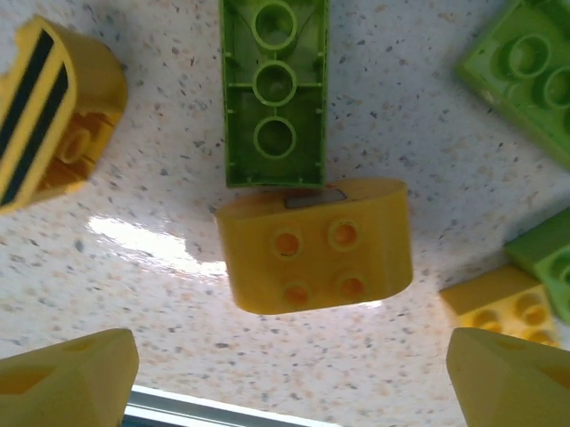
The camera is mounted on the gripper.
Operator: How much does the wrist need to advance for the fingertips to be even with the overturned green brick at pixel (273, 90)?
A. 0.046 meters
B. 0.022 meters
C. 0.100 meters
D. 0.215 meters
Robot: A
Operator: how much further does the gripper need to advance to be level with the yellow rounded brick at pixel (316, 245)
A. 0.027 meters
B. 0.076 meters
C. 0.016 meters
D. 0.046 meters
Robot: C
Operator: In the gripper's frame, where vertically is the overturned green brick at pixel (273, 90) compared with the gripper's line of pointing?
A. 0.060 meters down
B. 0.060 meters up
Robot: B
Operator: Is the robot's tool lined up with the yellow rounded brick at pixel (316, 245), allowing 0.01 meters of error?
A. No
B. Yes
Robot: A
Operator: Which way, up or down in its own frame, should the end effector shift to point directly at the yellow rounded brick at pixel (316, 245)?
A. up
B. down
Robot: A
